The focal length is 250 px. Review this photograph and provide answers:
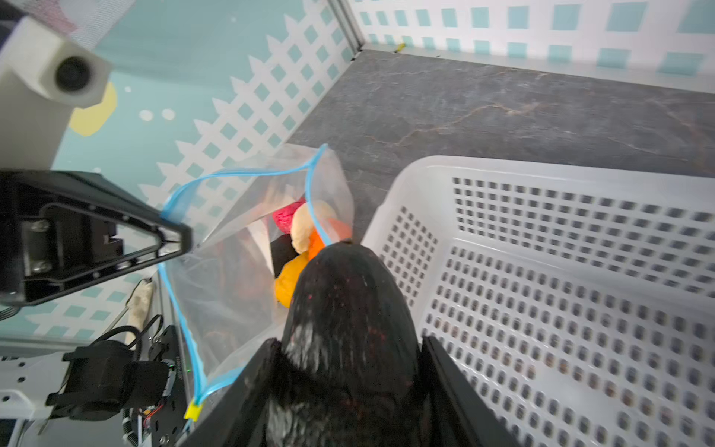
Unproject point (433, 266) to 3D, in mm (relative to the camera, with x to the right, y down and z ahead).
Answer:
(97, 58, 296)

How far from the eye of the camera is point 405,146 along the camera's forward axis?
41.5 centimetres

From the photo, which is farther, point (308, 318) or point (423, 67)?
point (423, 67)

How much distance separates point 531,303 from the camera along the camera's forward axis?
0.242 m

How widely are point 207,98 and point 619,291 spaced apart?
713 millimetres

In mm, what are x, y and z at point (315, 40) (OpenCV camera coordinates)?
(-90, -407, 629)

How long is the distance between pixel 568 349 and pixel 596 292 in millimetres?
54

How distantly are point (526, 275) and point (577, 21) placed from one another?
1.028 ft

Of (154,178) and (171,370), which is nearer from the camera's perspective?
(171,370)

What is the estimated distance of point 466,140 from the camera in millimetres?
360

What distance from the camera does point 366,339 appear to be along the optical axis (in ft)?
0.245

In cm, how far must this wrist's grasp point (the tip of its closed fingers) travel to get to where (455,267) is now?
23.4

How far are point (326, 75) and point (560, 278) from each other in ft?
2.182

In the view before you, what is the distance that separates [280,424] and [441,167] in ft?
0.727

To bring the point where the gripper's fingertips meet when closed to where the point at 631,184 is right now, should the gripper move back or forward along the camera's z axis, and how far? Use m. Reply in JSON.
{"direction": "forward", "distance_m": 0.067}

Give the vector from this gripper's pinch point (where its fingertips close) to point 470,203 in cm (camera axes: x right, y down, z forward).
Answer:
(12.2, -6.0, 15.9)

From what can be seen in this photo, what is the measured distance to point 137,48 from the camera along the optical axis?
459 mm

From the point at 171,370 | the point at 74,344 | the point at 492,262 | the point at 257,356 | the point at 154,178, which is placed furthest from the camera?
the point at 74,344

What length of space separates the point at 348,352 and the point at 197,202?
14.4 cm

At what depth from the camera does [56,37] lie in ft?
0.431

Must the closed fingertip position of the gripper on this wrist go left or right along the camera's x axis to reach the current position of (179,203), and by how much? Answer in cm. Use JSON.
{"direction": "left", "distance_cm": 10.8}

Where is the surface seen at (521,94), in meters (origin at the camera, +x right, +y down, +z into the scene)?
(0.237, -0.155, 0.347)

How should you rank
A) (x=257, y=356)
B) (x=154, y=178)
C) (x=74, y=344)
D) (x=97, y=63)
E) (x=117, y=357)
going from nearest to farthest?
1. (x=257, y=356)
2. (x=97, y=63)
3. (x=117, y=357)
4. (x=154, y=178)
5. (x=74, y=344)

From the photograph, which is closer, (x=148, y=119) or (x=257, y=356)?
(x=257, y=356)

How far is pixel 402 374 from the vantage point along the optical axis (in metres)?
0.072

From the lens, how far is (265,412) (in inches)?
2.63

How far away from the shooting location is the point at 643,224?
0.173 meters
